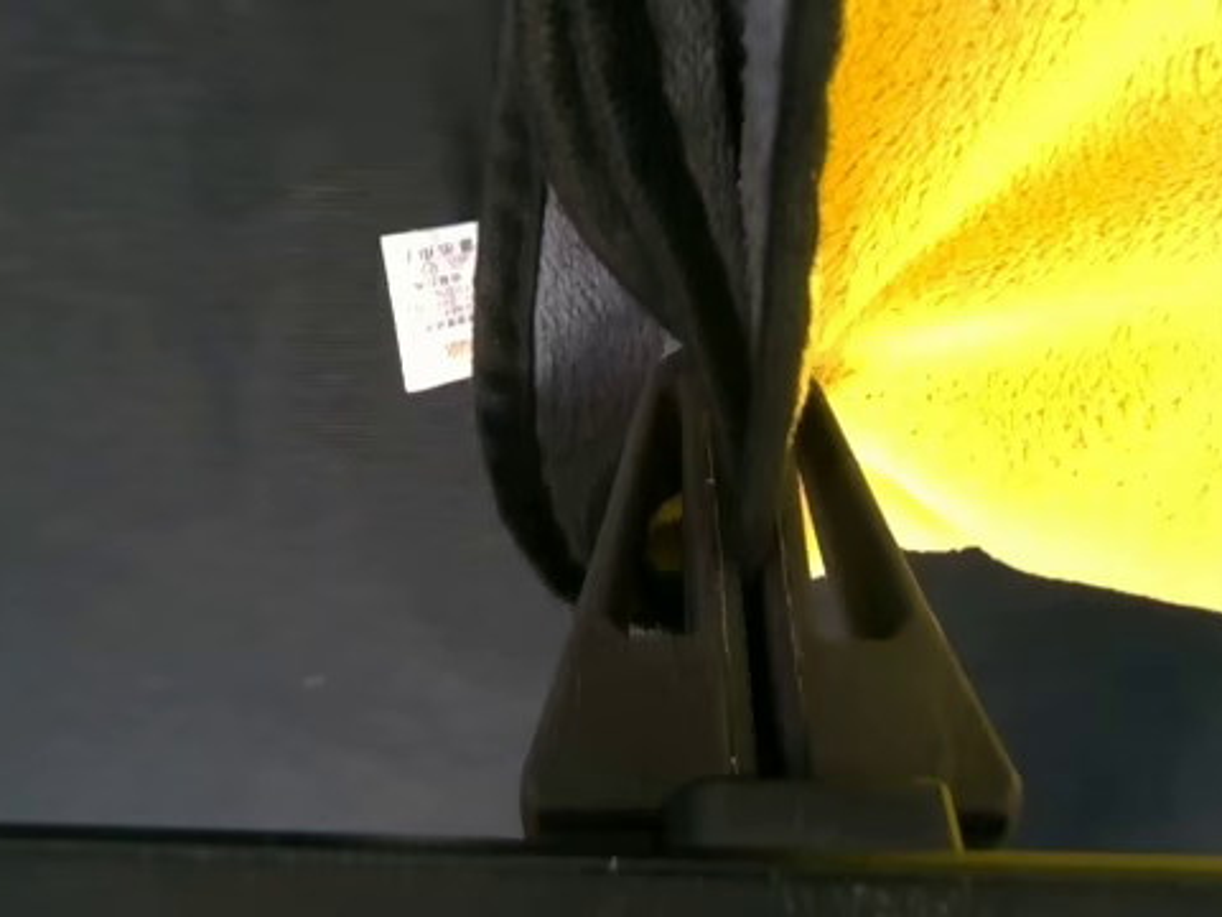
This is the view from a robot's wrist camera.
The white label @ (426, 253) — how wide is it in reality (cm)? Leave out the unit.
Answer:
1.5
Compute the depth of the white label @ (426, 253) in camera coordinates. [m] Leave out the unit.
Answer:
0.146
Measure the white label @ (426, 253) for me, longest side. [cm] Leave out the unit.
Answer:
2.8
